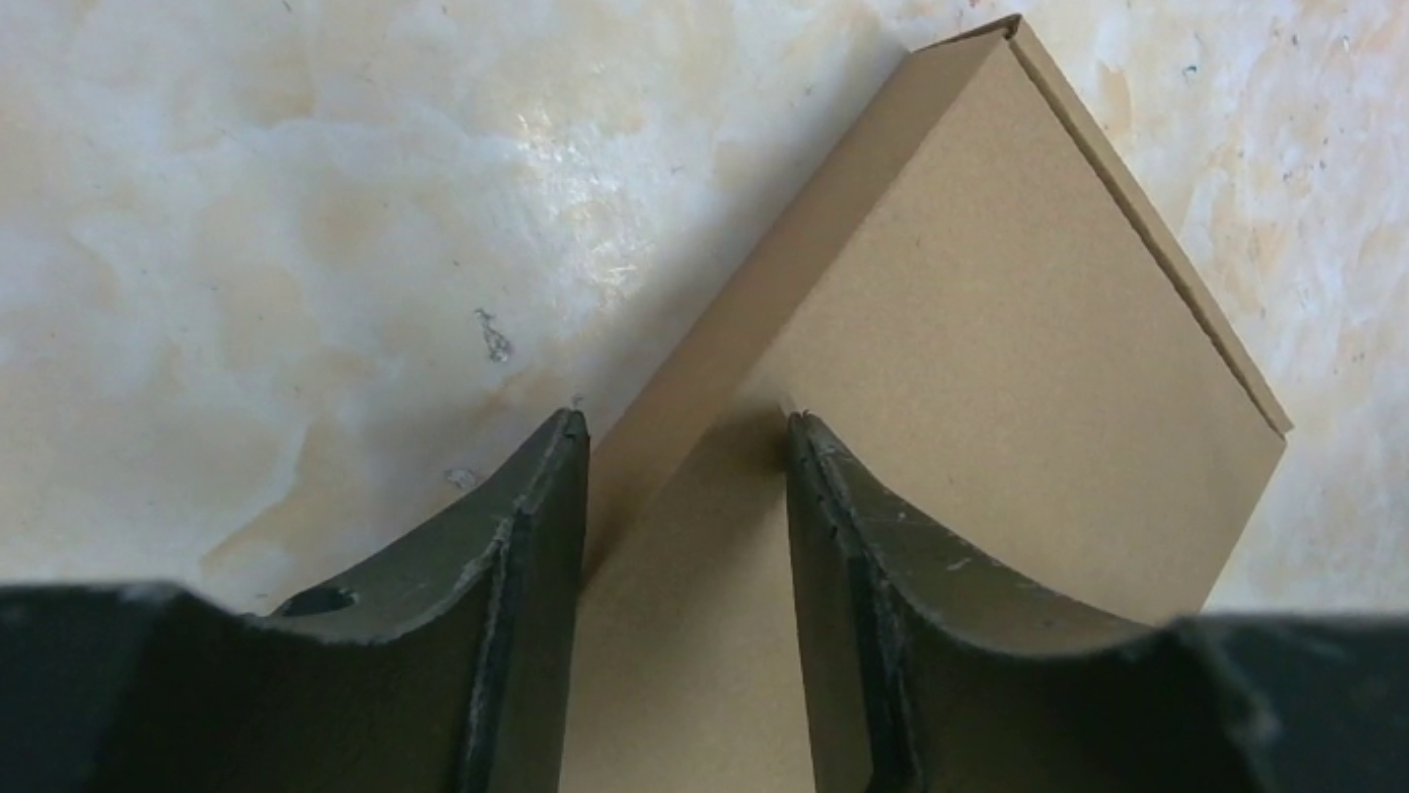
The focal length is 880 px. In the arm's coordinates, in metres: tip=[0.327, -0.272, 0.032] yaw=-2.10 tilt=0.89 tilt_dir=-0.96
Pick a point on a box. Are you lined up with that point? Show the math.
Box: at (968, 305)
Spot straight below the gripper: (687, 438)
Gap right in the image: about 0.057 m
Gap up in the image: about 0.022 m
Image right, in the arm's axes = (cos(yaw), sin(yaw)) = (cos(-2.10), sin(-2.10)) = (-0.505, -0.863)
Image up, in the arm's axes = (-sin(yaw), cos(yaw)) = (0.863, -0.505)
Move = gap right * image right + gap up * image up = 0.057 * (-0.505, -0.863) + 0.022 * (0.863, -0.505) = (-0.010, -0.060) m
Goal = tip + move = (0.327, -0.272) + (-0.010, -0.060) = (0.317, -0.332) m
Distance to move = sqrt((-0.010)^2 + (-0.060)^2) = 0.061 m
Lined up (within 0.02 m)? 0.061 >= 0.02, so no
